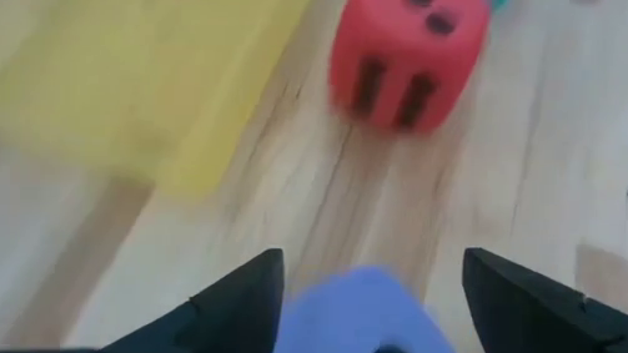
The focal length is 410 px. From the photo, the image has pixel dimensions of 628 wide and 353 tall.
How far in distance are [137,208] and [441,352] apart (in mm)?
190

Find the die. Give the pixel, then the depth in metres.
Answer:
(365,352), 0.141 metres

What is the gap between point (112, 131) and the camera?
26.8cm

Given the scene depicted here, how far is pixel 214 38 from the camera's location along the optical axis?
0.305 m

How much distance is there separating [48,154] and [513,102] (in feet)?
1.040

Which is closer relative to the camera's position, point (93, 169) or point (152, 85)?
point (93, 169)

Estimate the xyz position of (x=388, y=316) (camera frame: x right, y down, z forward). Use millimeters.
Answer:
(28, 52, 148)

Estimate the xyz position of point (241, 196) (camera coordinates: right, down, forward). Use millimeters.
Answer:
(-44, 13, 254)

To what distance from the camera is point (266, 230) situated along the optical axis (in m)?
0.245

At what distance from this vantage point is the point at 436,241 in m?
0.246

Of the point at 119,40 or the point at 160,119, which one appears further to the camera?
the point at 119,40

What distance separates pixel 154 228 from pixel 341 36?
15.4 centimetres

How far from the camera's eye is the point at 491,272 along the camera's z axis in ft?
0.287

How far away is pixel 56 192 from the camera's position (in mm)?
250

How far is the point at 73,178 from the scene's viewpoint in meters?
0.254

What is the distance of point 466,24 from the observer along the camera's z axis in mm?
214

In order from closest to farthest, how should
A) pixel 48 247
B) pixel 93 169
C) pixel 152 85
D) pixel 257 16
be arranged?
pixel 48 247 → pixel 93 169 → pixel 152 85 → pixel 257 16

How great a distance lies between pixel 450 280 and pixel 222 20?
0.245m
